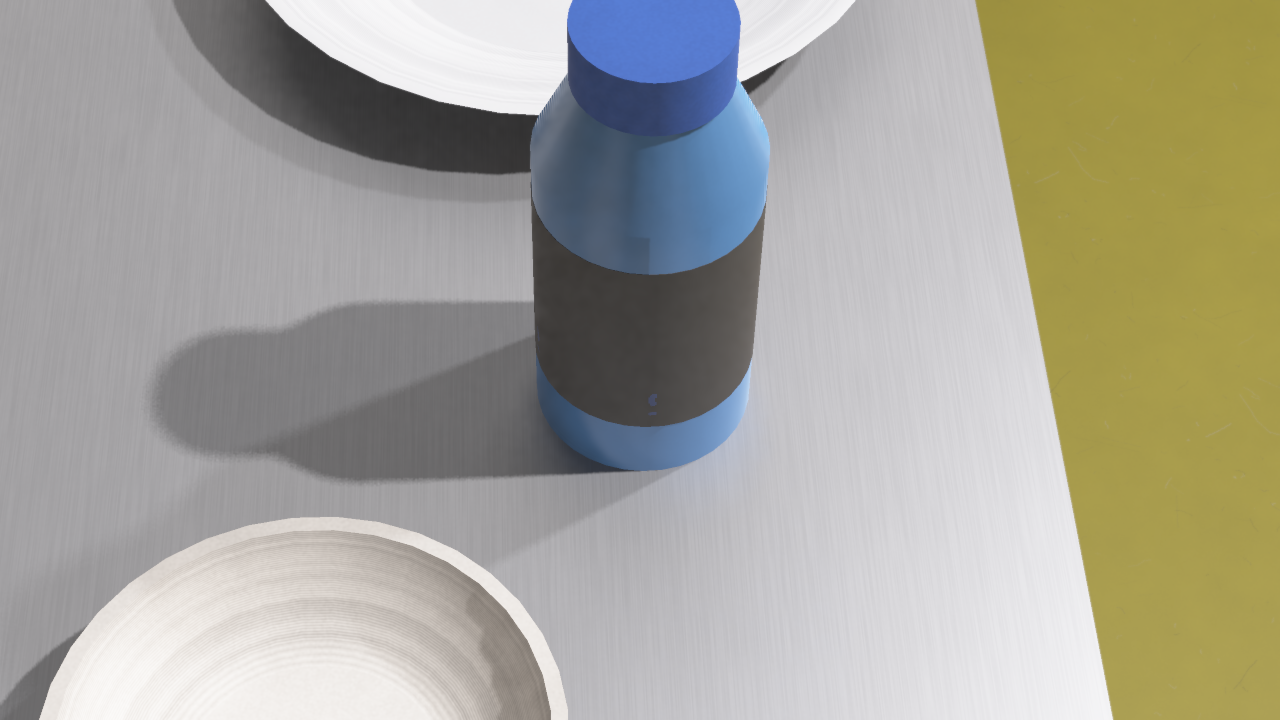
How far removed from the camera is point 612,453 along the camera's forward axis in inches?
18.70

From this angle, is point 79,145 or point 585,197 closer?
point 585,197

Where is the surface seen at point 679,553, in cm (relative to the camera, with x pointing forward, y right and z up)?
(46.6, 0.8, -3.8)

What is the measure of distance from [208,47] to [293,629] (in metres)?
0.16

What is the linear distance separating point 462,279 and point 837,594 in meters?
0.11

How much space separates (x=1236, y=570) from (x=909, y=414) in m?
0.59

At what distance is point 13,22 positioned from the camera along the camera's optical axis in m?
0.55

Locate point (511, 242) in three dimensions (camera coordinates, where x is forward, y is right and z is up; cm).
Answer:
(51.5, -2.8, 2.5)

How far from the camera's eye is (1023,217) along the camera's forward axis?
3.820ft

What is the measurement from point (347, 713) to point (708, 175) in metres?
0.12

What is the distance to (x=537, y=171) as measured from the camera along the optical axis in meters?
0.43

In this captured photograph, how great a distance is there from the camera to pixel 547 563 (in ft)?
1.52

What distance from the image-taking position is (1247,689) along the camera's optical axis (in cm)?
100.3

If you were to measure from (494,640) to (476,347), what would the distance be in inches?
3.22

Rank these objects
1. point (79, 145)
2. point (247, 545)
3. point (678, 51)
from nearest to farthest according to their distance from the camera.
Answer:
1. point (678, 51)
2. point (247, 545)
3. point (79, 145)

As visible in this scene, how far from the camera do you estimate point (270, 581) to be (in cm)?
44.5

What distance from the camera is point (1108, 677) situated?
1.00 m

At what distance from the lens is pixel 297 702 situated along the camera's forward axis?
44.0cm

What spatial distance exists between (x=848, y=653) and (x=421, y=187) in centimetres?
14.7

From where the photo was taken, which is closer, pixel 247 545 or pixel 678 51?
pixel 678 51

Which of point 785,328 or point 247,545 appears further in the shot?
point 785,328

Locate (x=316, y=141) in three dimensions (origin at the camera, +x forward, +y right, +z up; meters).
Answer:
(0.532, -0.072, 0.049)

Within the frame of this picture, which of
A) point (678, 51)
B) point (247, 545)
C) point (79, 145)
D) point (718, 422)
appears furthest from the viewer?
point (79, 145)
